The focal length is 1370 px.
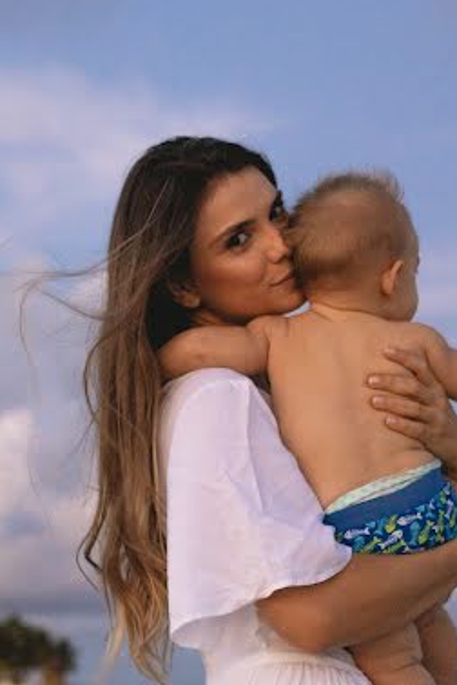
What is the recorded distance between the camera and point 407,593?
85.4 inches

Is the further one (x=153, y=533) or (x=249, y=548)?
(x=153, y=533)

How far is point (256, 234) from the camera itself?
8.28ft

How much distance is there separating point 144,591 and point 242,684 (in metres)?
0.44

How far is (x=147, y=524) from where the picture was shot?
251cm

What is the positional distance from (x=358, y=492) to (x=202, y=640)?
0.36 meters

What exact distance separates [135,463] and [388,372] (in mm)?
495

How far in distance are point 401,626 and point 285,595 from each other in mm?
226

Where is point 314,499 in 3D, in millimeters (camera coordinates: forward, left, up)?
(2210, -139, -253)

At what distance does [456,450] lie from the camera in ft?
7.88

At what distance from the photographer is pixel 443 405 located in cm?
238

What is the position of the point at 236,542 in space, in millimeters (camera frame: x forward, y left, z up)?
(2154, -13, -315)

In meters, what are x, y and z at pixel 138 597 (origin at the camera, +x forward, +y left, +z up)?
(2.64, 0.17, -0.49)

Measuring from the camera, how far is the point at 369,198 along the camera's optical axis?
246 centimetres

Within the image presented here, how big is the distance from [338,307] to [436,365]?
0.20 meters

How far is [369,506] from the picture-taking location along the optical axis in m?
2.21

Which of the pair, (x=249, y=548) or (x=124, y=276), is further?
(x=124, y=276)

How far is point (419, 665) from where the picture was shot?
2.28 meters

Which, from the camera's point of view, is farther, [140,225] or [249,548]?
[140,225]

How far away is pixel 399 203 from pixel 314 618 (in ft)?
2.65

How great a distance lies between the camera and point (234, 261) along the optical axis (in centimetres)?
250
